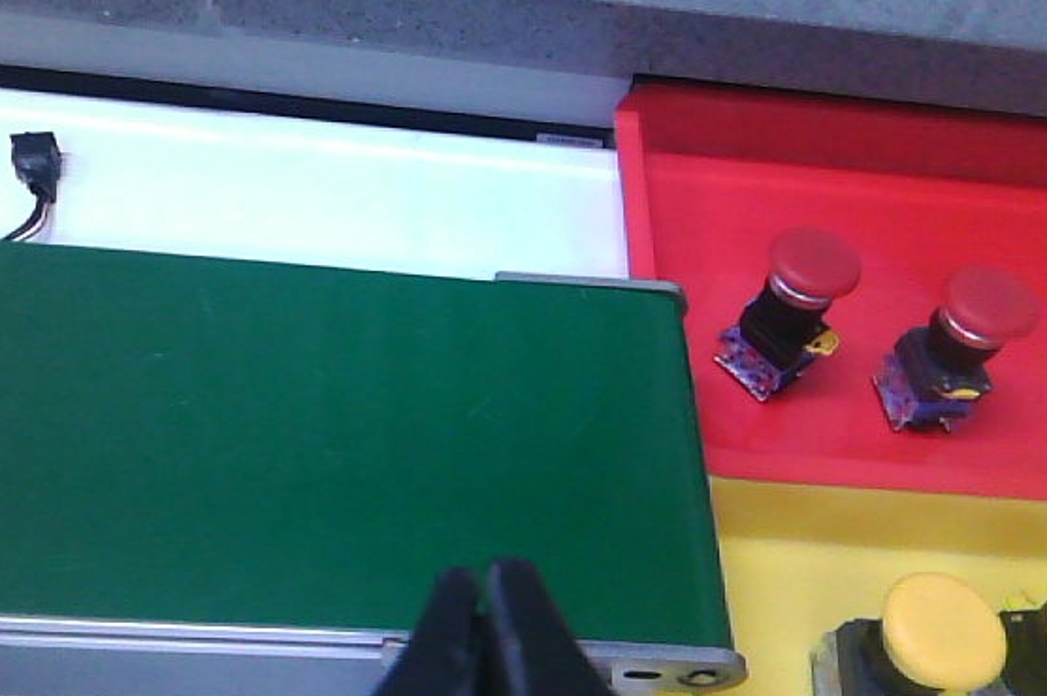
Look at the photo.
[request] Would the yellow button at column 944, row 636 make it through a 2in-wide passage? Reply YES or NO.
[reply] YES.
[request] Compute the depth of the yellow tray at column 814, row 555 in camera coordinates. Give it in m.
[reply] 0.385m.
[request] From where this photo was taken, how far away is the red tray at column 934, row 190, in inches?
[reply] 20.9in.
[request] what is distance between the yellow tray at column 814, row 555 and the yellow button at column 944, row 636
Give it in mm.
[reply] 99mm.
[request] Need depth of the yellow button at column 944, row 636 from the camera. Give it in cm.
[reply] 28.6cm.
